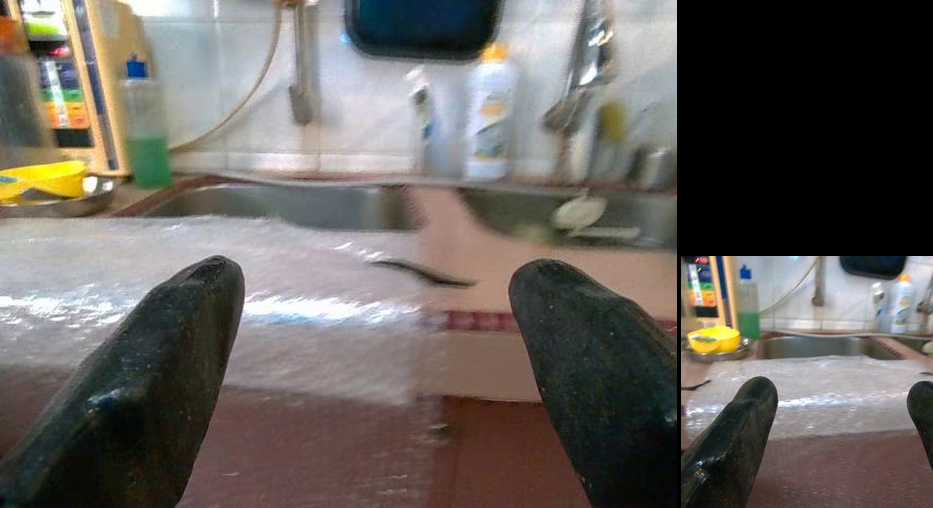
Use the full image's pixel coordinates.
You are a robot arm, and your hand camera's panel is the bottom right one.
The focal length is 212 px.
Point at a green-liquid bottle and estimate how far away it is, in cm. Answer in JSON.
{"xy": [747, 305], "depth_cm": 61.0}
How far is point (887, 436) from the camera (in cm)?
39.9
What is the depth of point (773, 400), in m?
0.098
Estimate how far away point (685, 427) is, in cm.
32.1
